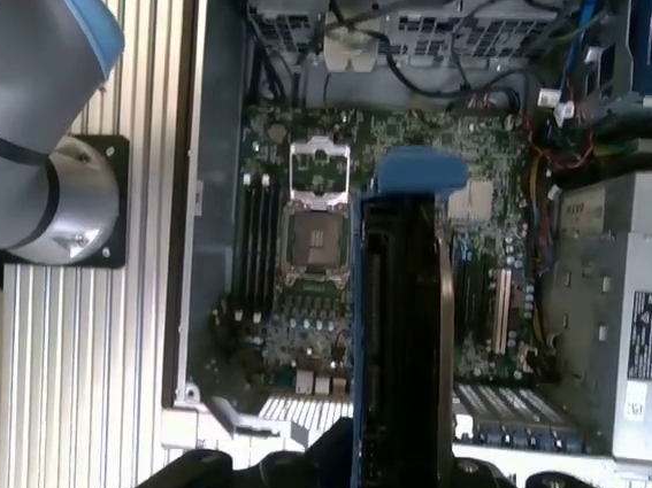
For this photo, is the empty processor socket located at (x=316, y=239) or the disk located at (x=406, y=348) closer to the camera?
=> the disk
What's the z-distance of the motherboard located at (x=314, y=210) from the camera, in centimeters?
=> 48.9 cm
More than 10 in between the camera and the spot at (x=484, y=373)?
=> yes
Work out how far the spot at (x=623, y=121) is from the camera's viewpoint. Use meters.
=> 0.378 m
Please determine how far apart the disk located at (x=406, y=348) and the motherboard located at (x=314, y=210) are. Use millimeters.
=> 382 mm
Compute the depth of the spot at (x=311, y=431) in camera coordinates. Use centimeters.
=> 32.8 cm
